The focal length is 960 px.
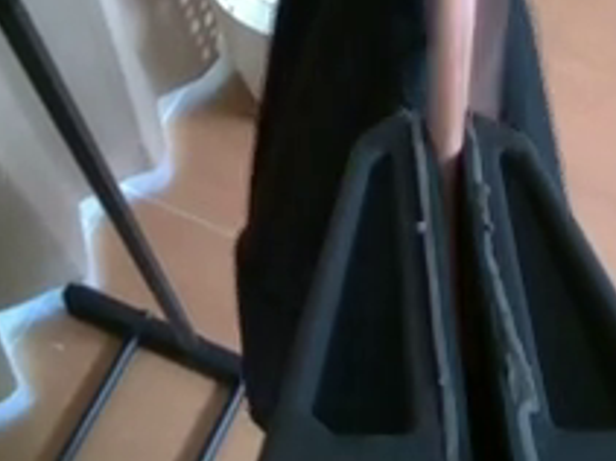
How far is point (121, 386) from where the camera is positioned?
130.4cm

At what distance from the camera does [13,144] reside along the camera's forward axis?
1.106m

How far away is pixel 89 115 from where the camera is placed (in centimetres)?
125.9

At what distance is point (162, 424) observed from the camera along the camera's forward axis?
1.274 m

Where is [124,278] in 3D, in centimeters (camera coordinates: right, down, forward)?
(-25.8, 6.6, 138.1)

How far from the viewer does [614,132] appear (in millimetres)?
1436

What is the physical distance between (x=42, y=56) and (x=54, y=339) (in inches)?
28.23

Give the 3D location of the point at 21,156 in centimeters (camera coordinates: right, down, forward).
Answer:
(-33.2, -8.9, 113.8)

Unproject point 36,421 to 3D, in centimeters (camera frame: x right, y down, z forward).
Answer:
(-35.5, 25.0, 129.8)

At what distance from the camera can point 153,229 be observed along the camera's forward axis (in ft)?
4.647

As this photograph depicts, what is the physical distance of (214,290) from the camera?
135.6 centimetres

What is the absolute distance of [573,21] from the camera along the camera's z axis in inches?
60.31

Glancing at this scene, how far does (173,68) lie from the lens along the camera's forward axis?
1423 millimetres
